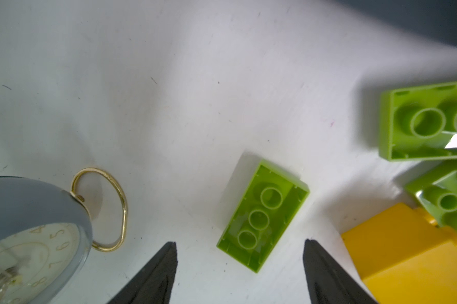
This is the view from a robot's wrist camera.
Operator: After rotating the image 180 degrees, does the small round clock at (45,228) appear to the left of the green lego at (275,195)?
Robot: no
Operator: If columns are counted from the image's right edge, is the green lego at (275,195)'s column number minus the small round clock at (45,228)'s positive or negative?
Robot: negative
